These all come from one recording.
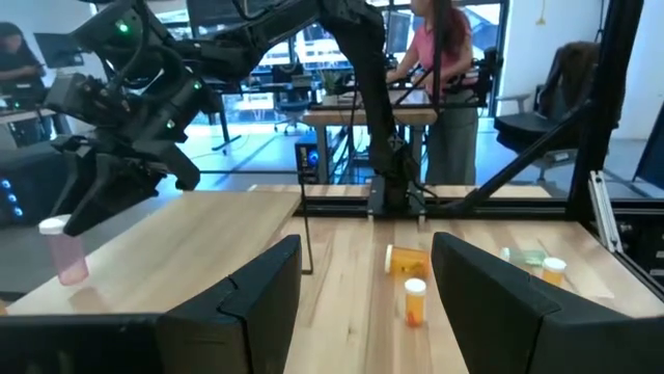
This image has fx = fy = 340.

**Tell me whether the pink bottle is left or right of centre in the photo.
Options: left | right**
left

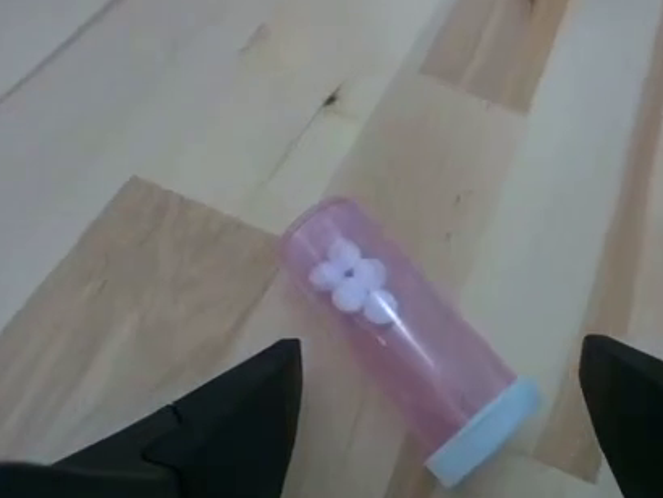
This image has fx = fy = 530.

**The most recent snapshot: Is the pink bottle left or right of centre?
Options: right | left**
right

